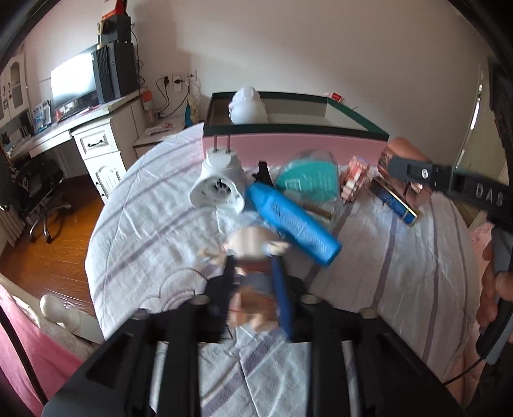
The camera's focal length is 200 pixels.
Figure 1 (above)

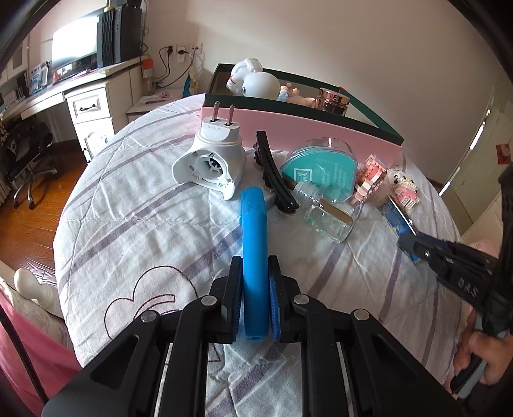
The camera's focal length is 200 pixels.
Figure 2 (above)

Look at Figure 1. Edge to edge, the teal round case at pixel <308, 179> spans 38 mm.
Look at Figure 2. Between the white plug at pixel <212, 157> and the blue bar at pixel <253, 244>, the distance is 75 mm.
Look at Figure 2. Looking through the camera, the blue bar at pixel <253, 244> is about 105 mm away.
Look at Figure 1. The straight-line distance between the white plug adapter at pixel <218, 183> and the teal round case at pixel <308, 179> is 86 mm.
